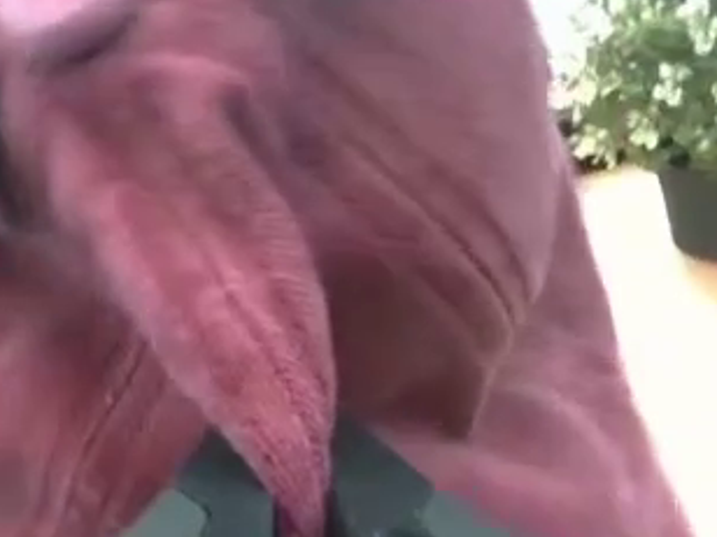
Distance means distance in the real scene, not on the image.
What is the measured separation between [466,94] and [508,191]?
0.01 m

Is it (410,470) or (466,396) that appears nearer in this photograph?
(410,470)

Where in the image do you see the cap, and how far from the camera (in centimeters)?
[280,398], 7.8 centimeters

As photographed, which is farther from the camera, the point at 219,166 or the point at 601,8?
the point at 601,8

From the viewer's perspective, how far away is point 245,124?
0.09 m

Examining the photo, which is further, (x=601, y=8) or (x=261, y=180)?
(x=601, y=8)

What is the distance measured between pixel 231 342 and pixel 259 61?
0.04m

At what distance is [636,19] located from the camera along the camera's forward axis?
0.41 m

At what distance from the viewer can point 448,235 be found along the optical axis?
0.10m

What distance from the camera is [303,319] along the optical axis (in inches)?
3.31

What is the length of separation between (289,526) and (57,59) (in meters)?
0.07

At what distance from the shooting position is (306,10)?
10.0 cm

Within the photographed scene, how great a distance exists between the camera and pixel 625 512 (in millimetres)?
117

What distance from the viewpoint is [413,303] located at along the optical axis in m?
0.10

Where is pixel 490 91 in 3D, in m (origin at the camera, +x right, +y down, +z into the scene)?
(0.017, -0.024, 0.108)

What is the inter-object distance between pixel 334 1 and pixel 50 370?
2.47 inches

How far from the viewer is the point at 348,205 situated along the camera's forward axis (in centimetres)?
9.8

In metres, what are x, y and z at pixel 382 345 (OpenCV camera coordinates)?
(0.003, 0.010, 0.100)
